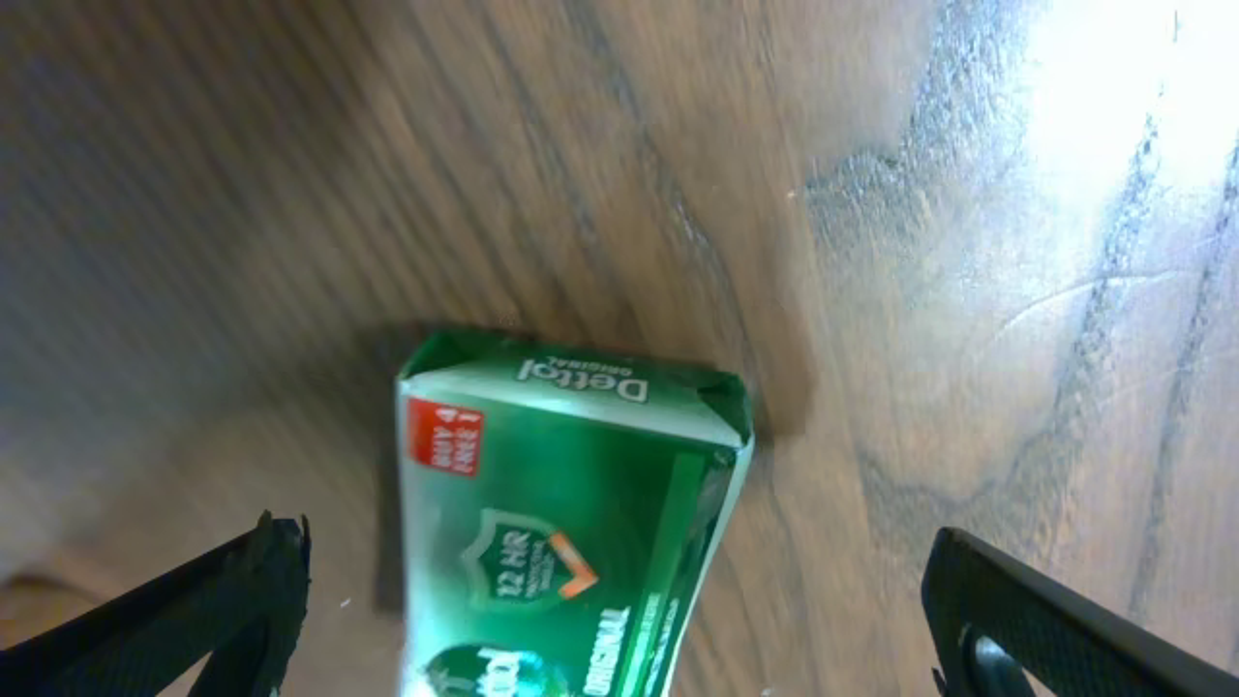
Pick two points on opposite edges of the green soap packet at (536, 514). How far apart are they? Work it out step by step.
True size ≈ 5.3 cm
Endpoints: (403, 514), (728, 514)
Size in the image = 728 − 403 = 325 px
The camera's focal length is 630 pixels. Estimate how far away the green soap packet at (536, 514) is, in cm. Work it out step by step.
Depth = focal length × true size / size in the image = 630 × 5.3 / 325 = 10.3 cm
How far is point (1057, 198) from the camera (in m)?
0.098
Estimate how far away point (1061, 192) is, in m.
0.097
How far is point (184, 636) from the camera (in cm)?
7.0
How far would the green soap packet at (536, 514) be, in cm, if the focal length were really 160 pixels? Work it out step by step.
Depth = focal length × true size / size in the image = 160 × 5.3 / 325 = 2.6 cm
